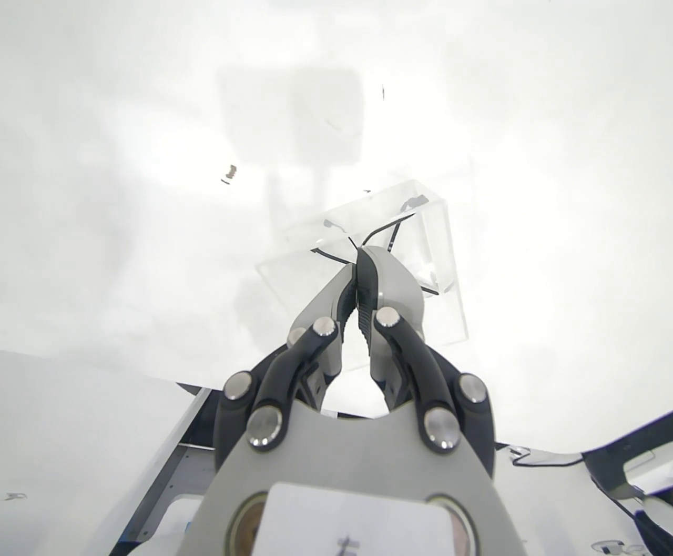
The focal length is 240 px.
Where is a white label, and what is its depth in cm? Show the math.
Position in the image: (302, 520)
Opposite edges: (262, 519), (450, 519)
Apparent span = 450 - 262 = 188 px
Actual span: about 3.5 cm
Distance from the camera = focal length * actual span / apparent span = 240 * 3.5 / 188 = 4.5 cm
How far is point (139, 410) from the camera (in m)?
1.288
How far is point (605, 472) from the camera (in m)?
1.438
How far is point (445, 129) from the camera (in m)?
0.124
